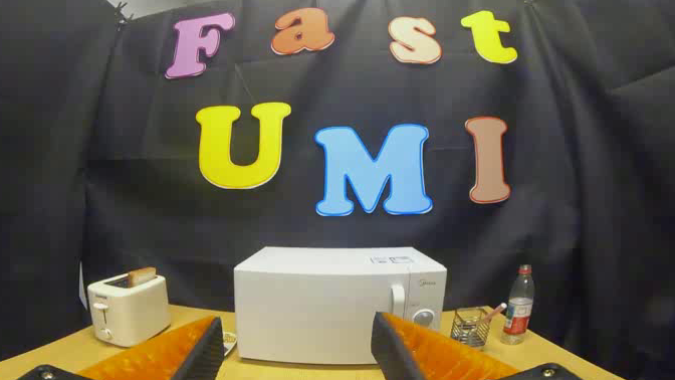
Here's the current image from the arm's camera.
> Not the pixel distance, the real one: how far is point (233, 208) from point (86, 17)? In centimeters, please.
104.4 cm.
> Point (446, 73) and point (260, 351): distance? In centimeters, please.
105.3 cm.
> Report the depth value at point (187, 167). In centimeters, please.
95.8 cm.
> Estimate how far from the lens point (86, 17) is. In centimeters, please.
80.1 cm.
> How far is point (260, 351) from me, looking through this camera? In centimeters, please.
56.8 cm.
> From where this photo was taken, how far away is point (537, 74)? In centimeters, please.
96.4 cm.
